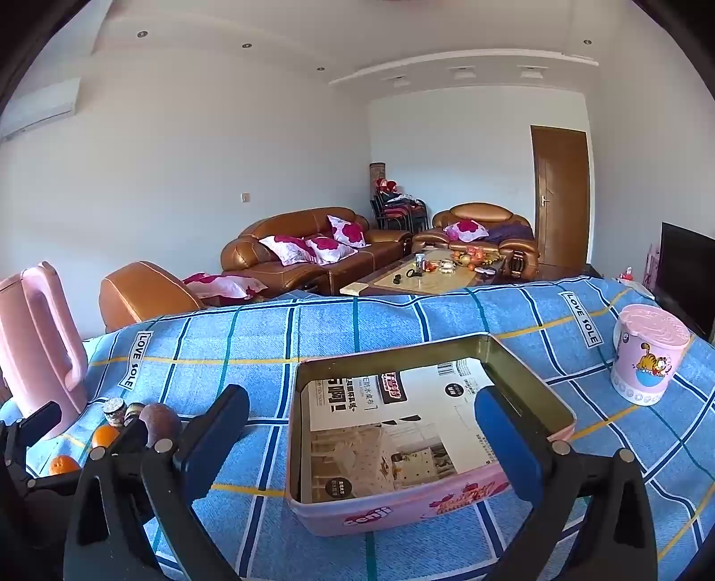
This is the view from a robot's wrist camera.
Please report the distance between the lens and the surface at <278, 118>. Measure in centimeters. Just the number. 251
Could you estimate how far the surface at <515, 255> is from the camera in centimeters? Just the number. 267
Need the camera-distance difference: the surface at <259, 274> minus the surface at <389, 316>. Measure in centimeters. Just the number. 164
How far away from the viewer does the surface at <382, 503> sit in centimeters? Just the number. 12
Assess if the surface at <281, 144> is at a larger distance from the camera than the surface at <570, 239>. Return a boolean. False
